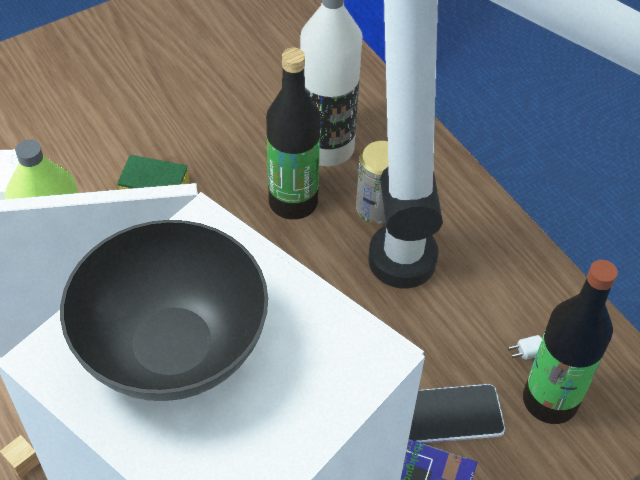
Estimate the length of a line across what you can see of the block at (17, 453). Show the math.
True size ≈ 4.2 cm
Edge pixels: (10, 444), (30, 469)
Size in the image = sqrt((30 - 10)^2 + (469 - 444)^2) = 32 px
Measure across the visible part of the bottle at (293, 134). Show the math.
True size ≈ 7.2 cm
Edge pixels: (267, 134), (319, 134)
Size in the image = 319 - 267 = 52 px
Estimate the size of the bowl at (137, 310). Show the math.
True size ≈ 16.1 cm
Edge pixels: (60, 310), (266, 310)
Size in the image = 266 - 60 = 206 px
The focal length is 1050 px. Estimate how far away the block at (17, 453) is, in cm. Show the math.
Depth = focal length * true size / size in the image = 1050 * 4.2 / 32 = 137.8 cm
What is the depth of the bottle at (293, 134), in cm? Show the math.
Depth = focal length * true size / size in the image = 1050 * 7.2 / 52 = 145.4 cm
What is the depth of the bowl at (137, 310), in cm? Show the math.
Depth = focal length * true size / size in the image = 1050 * 16.1 / 206 = 82.1 cm
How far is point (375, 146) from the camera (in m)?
1.521
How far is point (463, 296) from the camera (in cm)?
151.5
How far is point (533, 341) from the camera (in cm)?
144.8
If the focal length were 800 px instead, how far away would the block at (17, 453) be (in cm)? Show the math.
Depth = focal length * true size / size in the image = 800 * 4.2 / 32 = 105.0 cm
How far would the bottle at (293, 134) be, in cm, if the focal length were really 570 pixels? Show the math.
Depth = focal length * true size / size in the image = 570 * 7.2 / 52 = 78.9 cm
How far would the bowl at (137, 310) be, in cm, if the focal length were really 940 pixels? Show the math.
Depth = focal length * true size / size in the image = 940 * 16.1 / 206 = 73.5 cm
